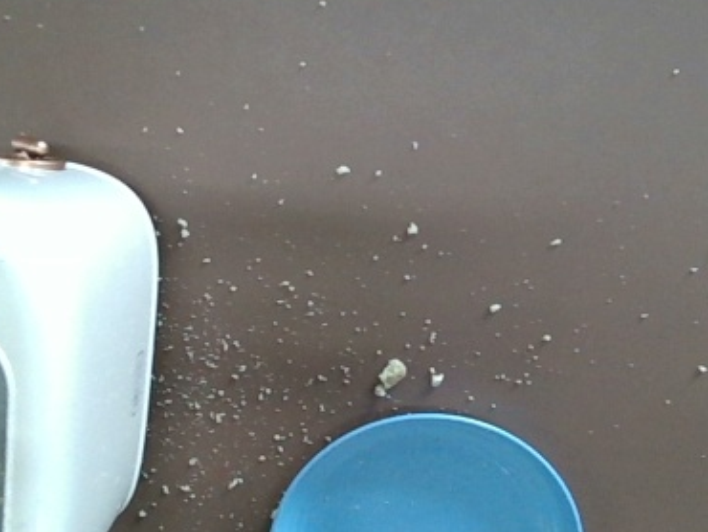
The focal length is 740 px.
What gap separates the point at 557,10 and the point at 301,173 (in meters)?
0.17

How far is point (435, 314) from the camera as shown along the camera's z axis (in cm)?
45.5

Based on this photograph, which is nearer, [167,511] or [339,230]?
[339,230]

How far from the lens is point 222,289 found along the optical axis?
448mm

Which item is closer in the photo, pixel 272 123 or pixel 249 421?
pixel 272 123

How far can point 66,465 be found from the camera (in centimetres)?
31.2

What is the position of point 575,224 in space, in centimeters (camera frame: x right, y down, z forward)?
(13.0, -2.4, 44.7)

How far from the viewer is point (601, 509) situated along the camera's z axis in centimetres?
48.3

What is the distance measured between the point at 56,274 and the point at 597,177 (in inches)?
12.07

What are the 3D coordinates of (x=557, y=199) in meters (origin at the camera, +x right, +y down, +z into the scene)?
(0.119, -0.039, 0.444)

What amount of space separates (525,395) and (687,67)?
0.699 ft

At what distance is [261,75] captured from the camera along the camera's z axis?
16.76 inches

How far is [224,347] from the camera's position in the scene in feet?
1.49

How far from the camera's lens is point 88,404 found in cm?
32.7

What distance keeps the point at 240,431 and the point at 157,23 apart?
250mm

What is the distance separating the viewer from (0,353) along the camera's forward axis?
0.937 feet

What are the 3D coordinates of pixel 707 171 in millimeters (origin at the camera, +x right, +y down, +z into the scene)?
(206, -55, 443)

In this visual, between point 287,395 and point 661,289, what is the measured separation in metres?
0.24

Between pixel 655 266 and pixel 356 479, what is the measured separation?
22.4 cm

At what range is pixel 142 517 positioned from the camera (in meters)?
0.47

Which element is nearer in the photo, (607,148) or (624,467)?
(607,148)
